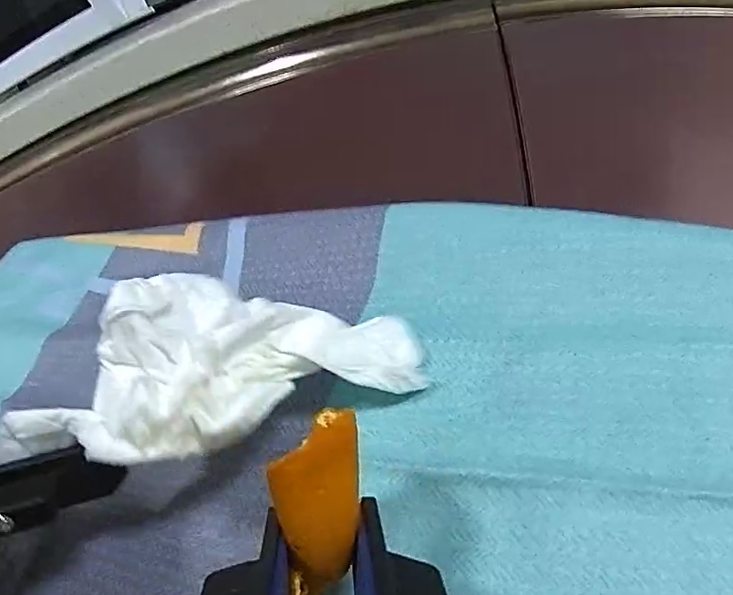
What is the distance between the camera and the spot at pixel x=27, y=243?
(a) 14.9 in
(b) 27.7 in
(c) 4.3 in
(d) 8.0 in
Answer:
(a)
Compared with the spot at pixel x=25, y=52, is the spot at pixel x=179, y=499 farther from the camera?
(a) Yes
(b) No
Answer:
(b)
I'd like to know how much farther the spot at pixel x=472, y=251 is than the spot at pixel x=175, y=583 from where the camera is.
(a) 5.0 in
(b) 2.6 in
(c) 9.7 in
(d) 1.3 in
Answer:
(b)
camera to the spot at pixel x=330, y=42 distance pls
(a) 32.0 in
(b) 17.2 in
Answer:
(b)
Depth reading at the spot at pixel x=358, y=26?
(a) 8.3 in
(b) 16.9 in
(c) 34.3 in
Answer:
(b)
